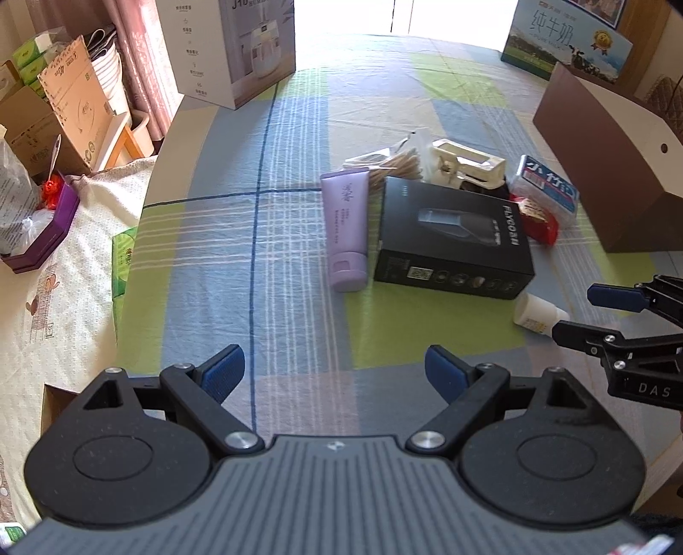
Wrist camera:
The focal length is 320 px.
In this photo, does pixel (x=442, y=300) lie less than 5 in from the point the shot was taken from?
No.
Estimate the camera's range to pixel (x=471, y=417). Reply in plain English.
From the look of it, pixel (x=471, y=417) is 2.7 in from the camera.
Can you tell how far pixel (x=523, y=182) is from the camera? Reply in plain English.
The camera depth at pixel (x=523, y=182) is 11.3 in.
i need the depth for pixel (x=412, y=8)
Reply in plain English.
The camera is separated from pixel (x=412, y=8) by 46.9 in.
